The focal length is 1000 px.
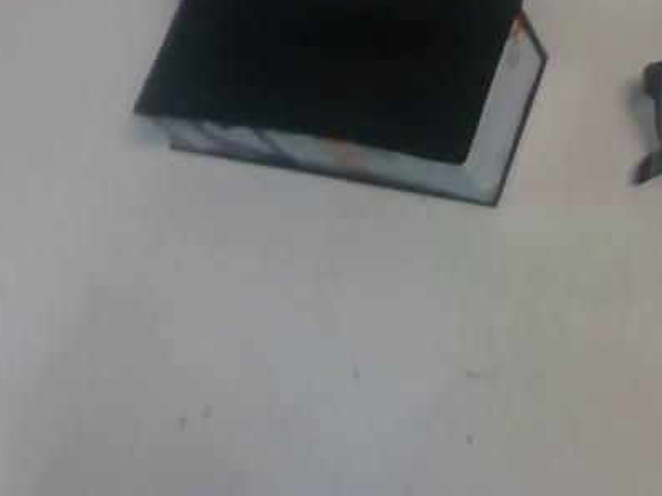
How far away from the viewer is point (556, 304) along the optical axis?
1.185 ft

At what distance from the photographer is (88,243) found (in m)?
0.493

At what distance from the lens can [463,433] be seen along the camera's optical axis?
1.172 ft

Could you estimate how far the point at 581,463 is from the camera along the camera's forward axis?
0.332 m

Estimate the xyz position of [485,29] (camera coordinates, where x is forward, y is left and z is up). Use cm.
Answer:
(38.3, -5.9, 8.3)

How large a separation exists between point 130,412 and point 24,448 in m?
0.058

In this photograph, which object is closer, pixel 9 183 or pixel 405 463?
pixel 405 463

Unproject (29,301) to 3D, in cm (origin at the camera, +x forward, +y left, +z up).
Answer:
(49.8, 14.5, -2.6)

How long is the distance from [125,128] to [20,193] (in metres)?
0.068

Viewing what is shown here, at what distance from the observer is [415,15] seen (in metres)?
0.398

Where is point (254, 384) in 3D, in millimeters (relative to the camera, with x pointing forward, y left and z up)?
(411, 31, -56)

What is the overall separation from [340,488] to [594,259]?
0.414 ft

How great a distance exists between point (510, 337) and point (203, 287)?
14.8 centimetres

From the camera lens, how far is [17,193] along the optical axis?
53.5cm

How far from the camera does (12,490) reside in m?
0.451

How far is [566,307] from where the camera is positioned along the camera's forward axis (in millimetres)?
359

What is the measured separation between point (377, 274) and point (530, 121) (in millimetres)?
86

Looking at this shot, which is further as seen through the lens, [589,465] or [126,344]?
[126,344]

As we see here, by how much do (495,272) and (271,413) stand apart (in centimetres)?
10.6

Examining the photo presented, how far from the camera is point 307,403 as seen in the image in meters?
0.395

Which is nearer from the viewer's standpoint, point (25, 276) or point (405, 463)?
point (405, 463)
